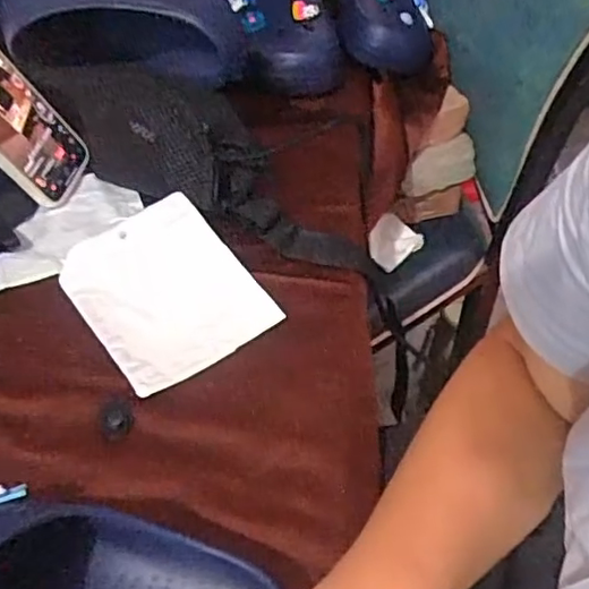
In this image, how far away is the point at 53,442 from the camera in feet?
1.400

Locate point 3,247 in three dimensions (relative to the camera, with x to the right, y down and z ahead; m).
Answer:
(-0.228, -0.037, 0.525)

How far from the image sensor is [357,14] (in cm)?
69.3

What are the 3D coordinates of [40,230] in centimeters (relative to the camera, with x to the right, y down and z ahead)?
(-20.9, -5.3, 54.9)

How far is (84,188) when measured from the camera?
0.581 meters

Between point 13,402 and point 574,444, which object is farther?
point 13,402

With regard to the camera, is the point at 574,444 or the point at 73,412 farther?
the point at 73,412

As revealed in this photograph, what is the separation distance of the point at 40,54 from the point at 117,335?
251 mm

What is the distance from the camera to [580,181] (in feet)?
0.950

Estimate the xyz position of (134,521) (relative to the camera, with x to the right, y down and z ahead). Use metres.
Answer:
(-0.081, 0.115, 0.338)

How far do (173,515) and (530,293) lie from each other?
0.240 m

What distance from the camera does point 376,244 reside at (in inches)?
29.51

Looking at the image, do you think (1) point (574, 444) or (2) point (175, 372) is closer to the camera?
(1) point (574, 444)

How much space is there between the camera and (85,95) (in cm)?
58.0

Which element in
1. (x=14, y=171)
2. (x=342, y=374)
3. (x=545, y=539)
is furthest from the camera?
(x=14, y=171)

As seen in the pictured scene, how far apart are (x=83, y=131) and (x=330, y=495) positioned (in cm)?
39.8

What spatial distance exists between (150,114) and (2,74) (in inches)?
5.04

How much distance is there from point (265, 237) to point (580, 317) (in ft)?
0.924

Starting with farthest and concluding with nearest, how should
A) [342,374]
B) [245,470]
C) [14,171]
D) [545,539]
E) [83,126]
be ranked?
[83,126]
[14,171]
[342,374]
[245,470]
[545,539]

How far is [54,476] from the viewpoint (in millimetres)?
415

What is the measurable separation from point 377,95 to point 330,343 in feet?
1.133

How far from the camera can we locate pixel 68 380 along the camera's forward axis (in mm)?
456

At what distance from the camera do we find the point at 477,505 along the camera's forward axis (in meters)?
0.328
